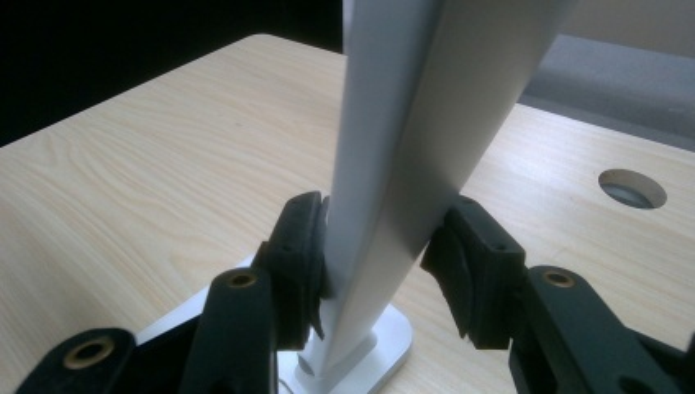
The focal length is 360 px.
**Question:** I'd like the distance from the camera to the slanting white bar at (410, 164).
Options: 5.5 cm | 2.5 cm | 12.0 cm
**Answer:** 5.5 cm

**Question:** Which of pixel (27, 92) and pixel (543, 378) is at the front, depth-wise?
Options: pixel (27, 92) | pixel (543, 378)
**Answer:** pixel (543, 378)

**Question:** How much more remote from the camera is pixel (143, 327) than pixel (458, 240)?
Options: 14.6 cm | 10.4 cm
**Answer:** 14.6 cm

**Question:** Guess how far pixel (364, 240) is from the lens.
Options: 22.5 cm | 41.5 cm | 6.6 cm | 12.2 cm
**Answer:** 6.6 cm

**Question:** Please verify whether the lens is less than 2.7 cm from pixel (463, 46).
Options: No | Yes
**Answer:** No

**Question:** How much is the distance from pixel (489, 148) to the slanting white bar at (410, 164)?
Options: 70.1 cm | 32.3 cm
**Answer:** 32.3 cm

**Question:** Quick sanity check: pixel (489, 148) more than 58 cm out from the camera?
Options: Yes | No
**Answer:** No

